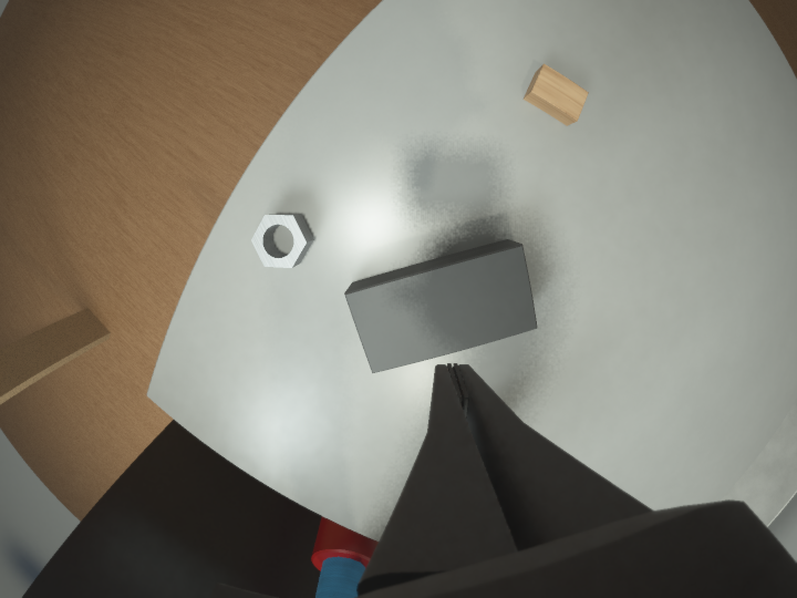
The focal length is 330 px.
What is the full left/right, up/down, forward/back move of the jaws toward the nut at 268,245 in cm? Round it. Format: JSON Use signs: + is right and down and forward.
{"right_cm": -12, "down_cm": -4, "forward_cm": 12}
You're trying to reach the spot at 732,270. Move left or right? Format: JSON
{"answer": "right"}
Which is closer to the manipulator's fingertips, the block at 443,305 or the block at 556,95? Format: JSON
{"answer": "block at 443,305"}
Is the fingertip distance to the spot at 485,270 shorter than 8 cm? Format: JSON
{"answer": false}
Going 9 cm along the direction the fingers point: short of the spot at 732,270 still? Format: JSON
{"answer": true}
Relative to my gripper, is the spot at 624,34 on the left or the right? Format: JSON
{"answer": "right"}
Give the depth of the spot at 624,34 relative to the camera. [cm] Round it. Format: JSON
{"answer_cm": 19}
